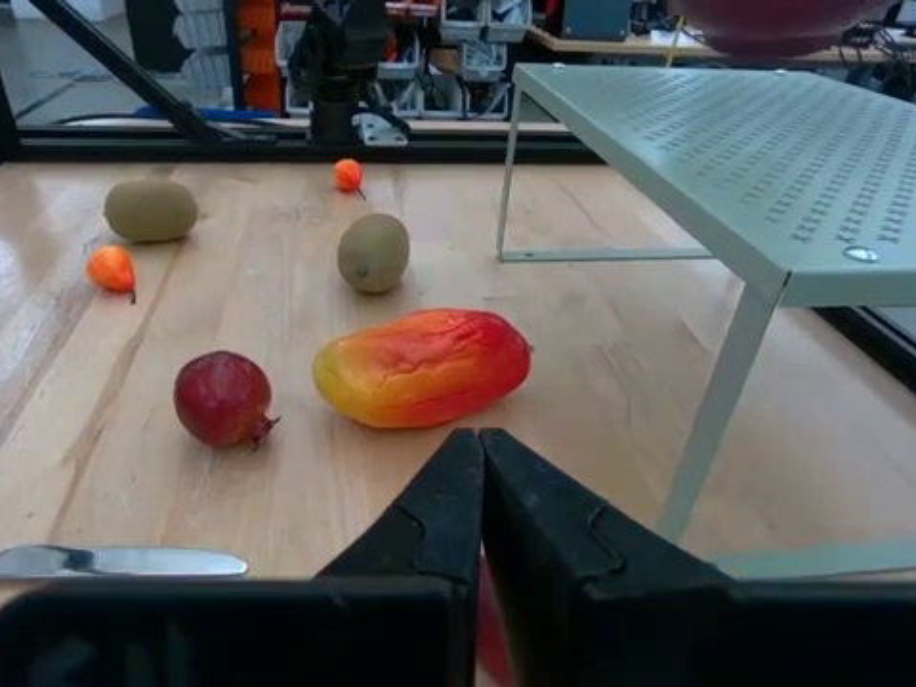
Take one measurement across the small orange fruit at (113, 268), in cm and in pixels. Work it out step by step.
Physical span ≈ 3.3 cm
Endpoints: (91, 259), (134, 278)
Apparent span = √((134 − 91)² + (278 − 259)²) = 47 px
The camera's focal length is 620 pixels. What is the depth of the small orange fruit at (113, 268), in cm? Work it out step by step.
Depth = focal length × physical span / apparent span = 620 × 3.3 / 47 = 43.5 cm
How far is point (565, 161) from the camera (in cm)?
74.5
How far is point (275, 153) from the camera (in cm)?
70.0
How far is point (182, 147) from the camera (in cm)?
68.8
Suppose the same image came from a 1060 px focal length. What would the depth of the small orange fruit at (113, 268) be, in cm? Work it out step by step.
Depth = focal length × physical span / apparent span = 1060 × 3.3 / 47 = 74.4 cm
